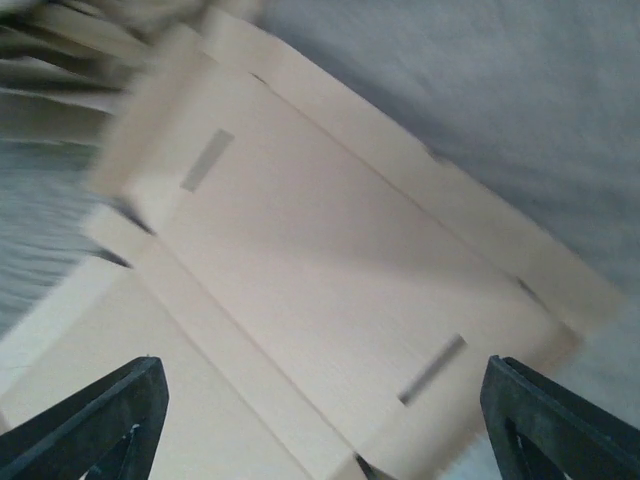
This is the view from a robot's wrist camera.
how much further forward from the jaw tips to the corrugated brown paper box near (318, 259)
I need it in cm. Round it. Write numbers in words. fifteen centimetres
